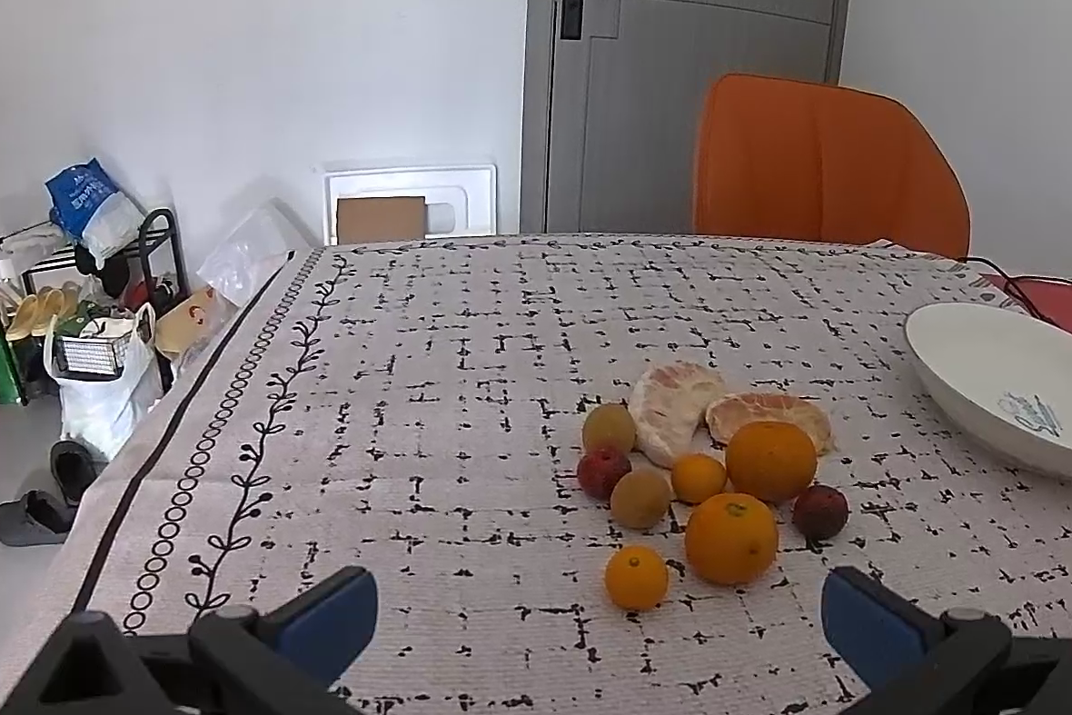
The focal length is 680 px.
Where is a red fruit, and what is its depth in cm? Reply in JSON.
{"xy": [601, 467], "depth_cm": 30.8}
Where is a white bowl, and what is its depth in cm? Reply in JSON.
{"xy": [1016, 382], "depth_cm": 43.5}
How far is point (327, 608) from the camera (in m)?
0.11
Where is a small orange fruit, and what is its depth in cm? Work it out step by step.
Position in the image: (637, 578)
Edge pixels: (604, 577), (669, 577)
Size in the image = 669 - 604 = 65 px
True size ~ 2.5 cm
Distance = focal length * true size / size in the image = 680 * 2.5 / 65 = 26.2 cm
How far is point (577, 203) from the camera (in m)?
1.81
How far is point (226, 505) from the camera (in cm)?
28.5
